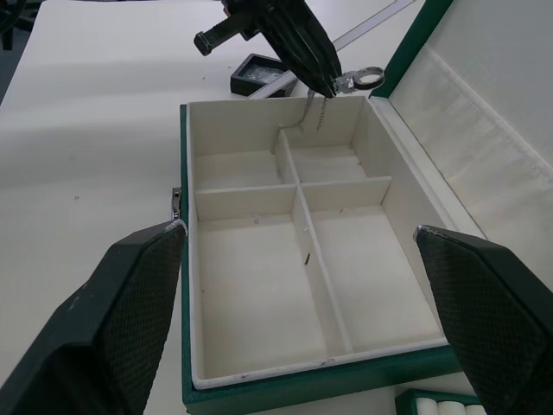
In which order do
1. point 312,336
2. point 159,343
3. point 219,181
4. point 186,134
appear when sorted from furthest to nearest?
point 219,181
point 186,134
point 312,336
point 159,343

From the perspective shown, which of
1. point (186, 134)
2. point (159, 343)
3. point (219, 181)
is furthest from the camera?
point (219, 181)

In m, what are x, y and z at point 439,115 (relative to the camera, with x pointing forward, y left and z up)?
(0.261, -0.127, 0.071)

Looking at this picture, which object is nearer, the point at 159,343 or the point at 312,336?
the point at 159,343

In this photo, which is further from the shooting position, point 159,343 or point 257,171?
point 257,171

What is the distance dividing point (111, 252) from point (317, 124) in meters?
0.273

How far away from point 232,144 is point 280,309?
16.1cm

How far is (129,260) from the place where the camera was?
2.73 inches

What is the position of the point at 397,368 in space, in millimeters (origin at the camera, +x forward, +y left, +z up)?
(171, -61, -82)

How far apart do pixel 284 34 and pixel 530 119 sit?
16.4cm

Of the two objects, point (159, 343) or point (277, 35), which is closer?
point (159, 343)

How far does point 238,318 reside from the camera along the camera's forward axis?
0.225 meters

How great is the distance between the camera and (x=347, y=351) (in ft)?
0.602

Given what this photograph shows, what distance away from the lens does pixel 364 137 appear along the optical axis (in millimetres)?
314

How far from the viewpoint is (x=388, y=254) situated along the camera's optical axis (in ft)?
0.859

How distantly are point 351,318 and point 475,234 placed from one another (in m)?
0.097

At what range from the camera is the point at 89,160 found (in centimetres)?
31.7

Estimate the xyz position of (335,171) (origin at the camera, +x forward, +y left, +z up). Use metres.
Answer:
(0.316, -0.055, 0.033)

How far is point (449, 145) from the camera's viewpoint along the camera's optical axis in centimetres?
25.0

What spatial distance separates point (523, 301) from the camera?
0.204ft

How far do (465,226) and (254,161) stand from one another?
0.604ft

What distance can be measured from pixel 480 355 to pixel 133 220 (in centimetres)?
25.9

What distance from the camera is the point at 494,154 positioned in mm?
216
